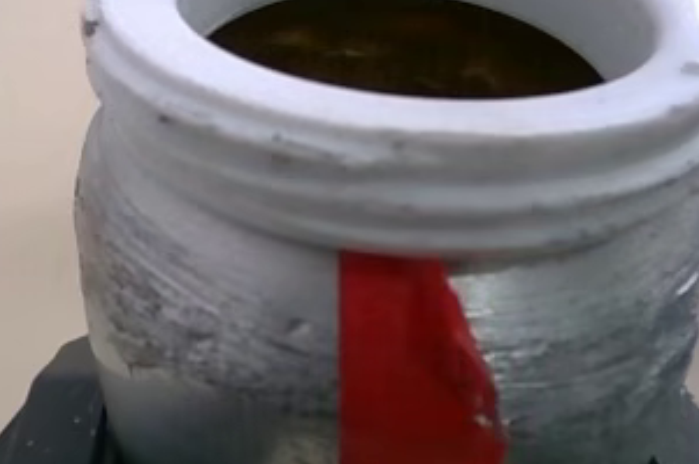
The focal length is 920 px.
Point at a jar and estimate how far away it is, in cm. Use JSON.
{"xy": [284, 230], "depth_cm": 5.4}
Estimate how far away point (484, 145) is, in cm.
5.1
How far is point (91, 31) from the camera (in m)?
0.060
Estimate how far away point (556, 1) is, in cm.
6.7
